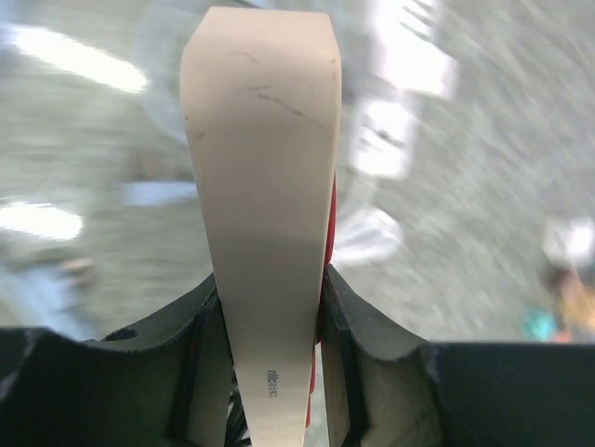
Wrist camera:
Looking from the camera, how much further away is point [165, 193] than point [239, 331]? Answer in centimeters. Answer: 16.8
Looking from the camera, how much further away is point [97, 118] than point [316, 88]? Answer in centimeters. Answer: 17.9
Looking from the camera, how much further away is point [258, 272] than point [315, 47]? Answer in centimeters. Answer: 2.9
Could you estimate how far the strip at pixel [265, 214] is from the camera? Answer in centimeters. Answer: 8.8
Compute the depth of point [325, 196] in camera coordinates. Answer in centimeters. Answer: 8.6
What is the true 3D distance from the strip at pixel [265, 214] to point [315, 47]? Answer in centimeters. Answer: 3.8
